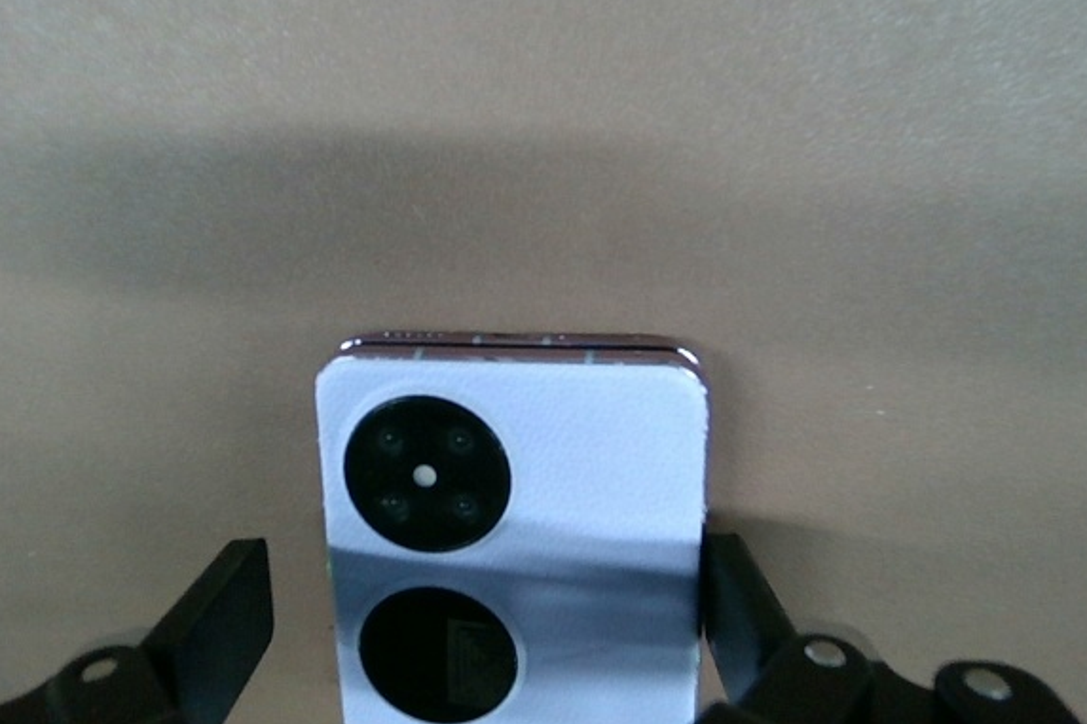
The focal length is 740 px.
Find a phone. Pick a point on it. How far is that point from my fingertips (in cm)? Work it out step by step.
Where the fingertips would meet: pixel (487, 550), depth ~ 16.4 cm
Phone: pixel (516, 474), depth ~ 13.2 cm
Forward = object depth - fingertip depth = 13.2 - 16.4 = -3.2 cm
Right of the fingertips ~ 0.7 cm
Down from the fingertips ~ -2.5 cm
Straight-line distance = sqrt(forward**2 + right**2 + down**2) = sqrt((-3.2)**2 + 0.7**2 + (-2.5)**2) = 4.1 cm
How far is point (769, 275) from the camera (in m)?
0.137
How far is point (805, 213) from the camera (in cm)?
13.4
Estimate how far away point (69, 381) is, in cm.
16.0
